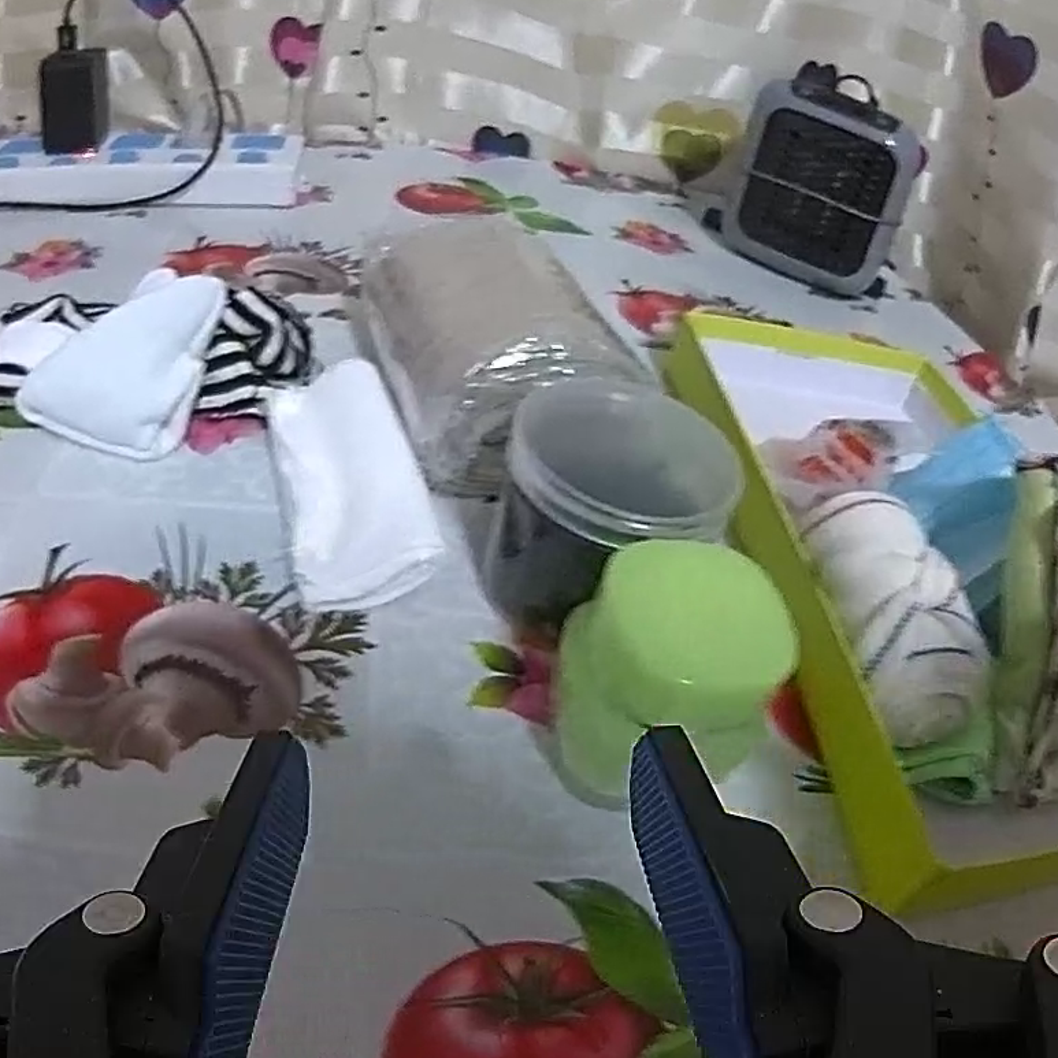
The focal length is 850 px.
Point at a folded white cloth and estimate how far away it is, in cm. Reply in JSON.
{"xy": [351, 500], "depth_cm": 26.8}
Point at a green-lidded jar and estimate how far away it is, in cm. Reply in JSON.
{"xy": [665, 657], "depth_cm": 18.6}
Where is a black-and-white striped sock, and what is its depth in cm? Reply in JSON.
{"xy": [255, 336], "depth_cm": 32.0}
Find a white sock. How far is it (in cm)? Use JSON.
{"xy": [125, 377], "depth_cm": 27.8}
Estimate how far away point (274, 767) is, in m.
0.107
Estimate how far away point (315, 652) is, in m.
0.245
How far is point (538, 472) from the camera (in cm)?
23.0
